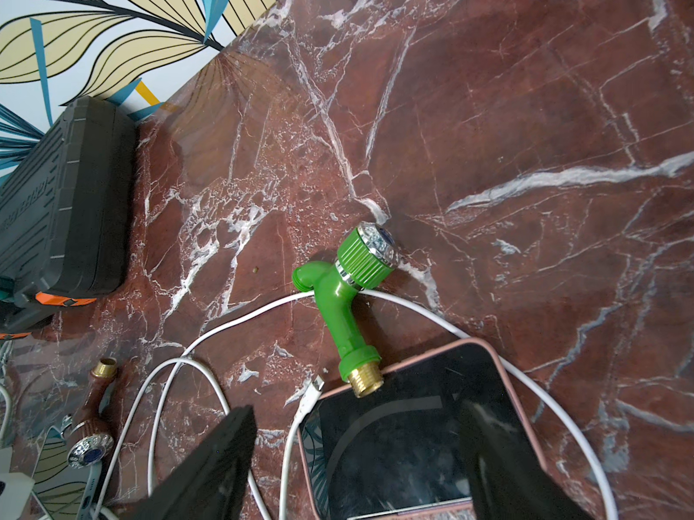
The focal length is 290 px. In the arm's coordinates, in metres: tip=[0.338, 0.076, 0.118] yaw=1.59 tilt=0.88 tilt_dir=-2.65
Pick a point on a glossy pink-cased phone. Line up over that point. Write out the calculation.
Glossy pink-cased phone: pixel (462, 502)
Where the gripper would land: (433, 389)
Gap right in the picture ≈ 0.011 m
Gap up in the picture ≈ -0.053 m
Picture right, in the arm's axes = (cos(yaw), sin(yaw)) = (cos(1.59), sin(1.59)) = (-0.019, 1.000)
Picture up, in the arm's axes = (-sin(yaw), cos(yaw)) = (-1.000, -0.019)
Move = gap right × picture right + gap up × picture up = 0.011 × (-0.019, 1.000) + (-0.053) × (-1.000, -0.019) = (0.053, 0.012) m
Goal = tip + move = (0.338, 0.076) + (0.053, 0.012) = (0.391, 0.088) m
Length of the move = √(0.053² + 0.012²) = 0.054 m
Lined up to begin with (within 0.02 m)? 0.054 ≥ 0.02, so no
